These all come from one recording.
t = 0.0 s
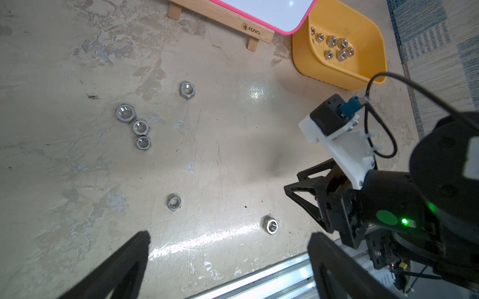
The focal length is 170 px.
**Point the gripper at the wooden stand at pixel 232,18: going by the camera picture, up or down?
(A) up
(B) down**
A

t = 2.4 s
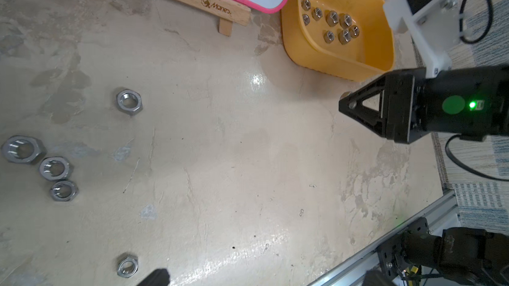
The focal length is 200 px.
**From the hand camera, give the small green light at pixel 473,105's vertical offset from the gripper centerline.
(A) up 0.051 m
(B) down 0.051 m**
A

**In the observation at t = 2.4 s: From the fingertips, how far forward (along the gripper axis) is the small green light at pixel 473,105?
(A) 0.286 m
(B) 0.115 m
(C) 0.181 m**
B

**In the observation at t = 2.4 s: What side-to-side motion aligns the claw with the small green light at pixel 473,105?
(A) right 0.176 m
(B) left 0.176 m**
A

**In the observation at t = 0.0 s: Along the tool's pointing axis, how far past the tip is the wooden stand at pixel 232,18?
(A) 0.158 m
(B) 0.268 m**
B

